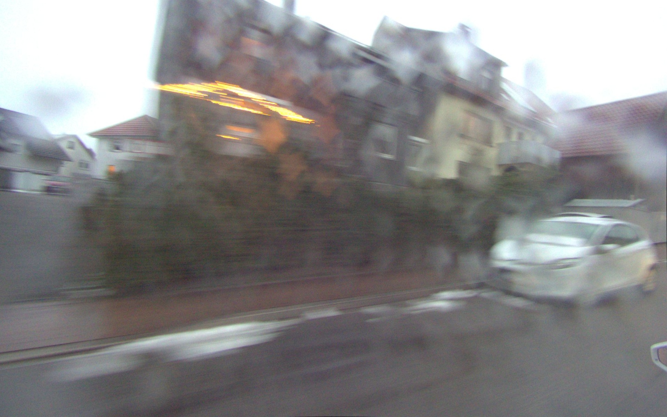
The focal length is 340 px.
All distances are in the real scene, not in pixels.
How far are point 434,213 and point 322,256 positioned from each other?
125 inches

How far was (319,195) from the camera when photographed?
22.5ft

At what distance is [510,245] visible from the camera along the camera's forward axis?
20.3 ft

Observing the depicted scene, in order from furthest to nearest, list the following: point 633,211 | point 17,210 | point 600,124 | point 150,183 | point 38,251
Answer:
1. point 600,124
2. point 633,211
3. point 17,210
4. point 38,251
5. point 150,183

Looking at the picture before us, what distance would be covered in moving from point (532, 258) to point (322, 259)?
3.76 m

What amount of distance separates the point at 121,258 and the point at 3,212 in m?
9.61

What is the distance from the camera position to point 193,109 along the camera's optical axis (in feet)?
19.4

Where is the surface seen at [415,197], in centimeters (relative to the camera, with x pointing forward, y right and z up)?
(822, 191, 32)

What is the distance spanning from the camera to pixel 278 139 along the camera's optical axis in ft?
22.1

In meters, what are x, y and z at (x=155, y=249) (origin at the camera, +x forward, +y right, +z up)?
(5.14, -2.71, -0.56)

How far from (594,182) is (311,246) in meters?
19.0

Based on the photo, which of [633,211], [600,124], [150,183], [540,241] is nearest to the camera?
[150,183]

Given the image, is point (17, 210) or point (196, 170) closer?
point (196, 170)

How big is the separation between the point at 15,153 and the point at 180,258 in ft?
133

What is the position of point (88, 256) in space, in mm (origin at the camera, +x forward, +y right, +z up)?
(4924, -3562, -632)

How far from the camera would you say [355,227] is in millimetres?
7155

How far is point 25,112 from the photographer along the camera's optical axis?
37.8 meters

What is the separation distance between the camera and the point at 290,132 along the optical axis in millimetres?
6855

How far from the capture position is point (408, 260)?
26.6ft

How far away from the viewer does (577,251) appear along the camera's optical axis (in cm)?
562

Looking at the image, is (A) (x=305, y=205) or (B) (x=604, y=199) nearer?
(A) (x=305, y=205)

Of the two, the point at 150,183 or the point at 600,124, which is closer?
the point at 150,183

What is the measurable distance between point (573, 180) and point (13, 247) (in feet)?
76.7
